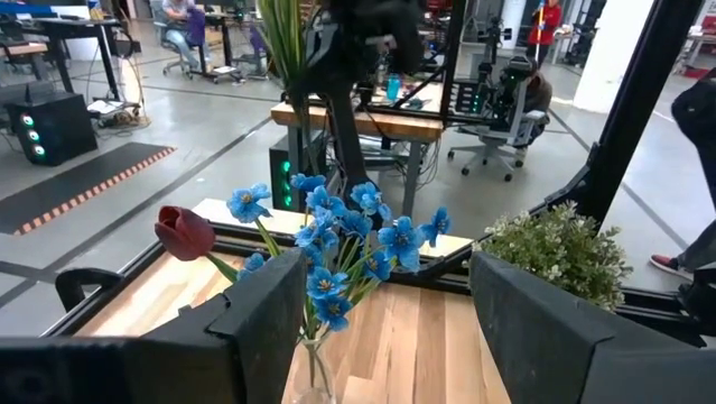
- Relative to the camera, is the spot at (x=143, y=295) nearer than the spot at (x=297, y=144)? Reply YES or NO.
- YES
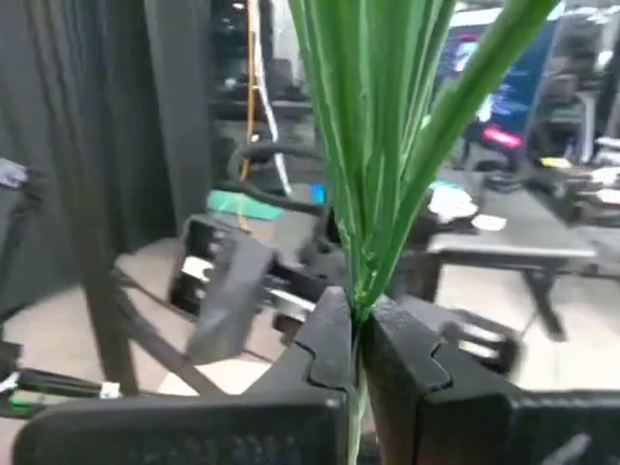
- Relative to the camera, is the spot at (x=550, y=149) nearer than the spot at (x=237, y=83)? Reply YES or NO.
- YES
